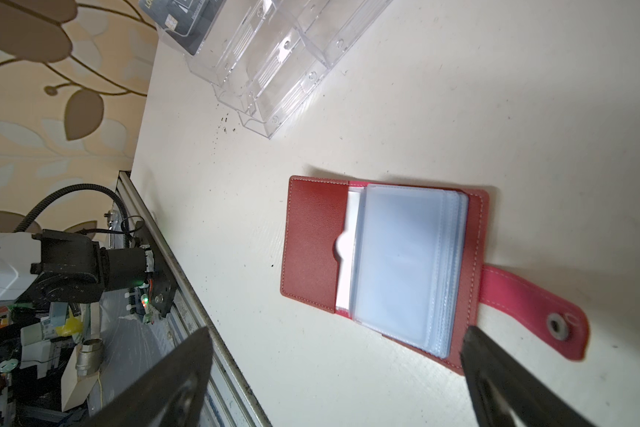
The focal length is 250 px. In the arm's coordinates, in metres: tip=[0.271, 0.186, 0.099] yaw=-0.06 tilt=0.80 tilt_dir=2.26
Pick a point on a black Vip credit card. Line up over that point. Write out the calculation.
Black Vip credit card: pixel (183, 8)
Spot straight below the gripper: (406, 296)
Error right in the picture ≈ -0.179 m
Error up in the picture ≈ 0.227 m
Picture right, in the arm's axes = (cos(yaw), sin(yaw)) = (cos(-0.06), sin(-0.06)) = (0.998, -0.060)
Picture up, in the arm's axes = (-sin(yaw), cos(yaw)) = (0.060, 0.998)
Move = error right × picture right + error up × picture up = -0.179 × (0.998, -0.060) + 0.227 × (0.060, 0.998) = (-0.165, 0.237) m
Goal = tip + move = (0.271, 0.186) + (-0.165, 0.237) = (0.106, 0.423) m
Distance to move = √((-0.165)² + 0.237²) = 0.289 m
Lined up before the move (within 0.02 m)? 0.289 ≥ 0.02, so no
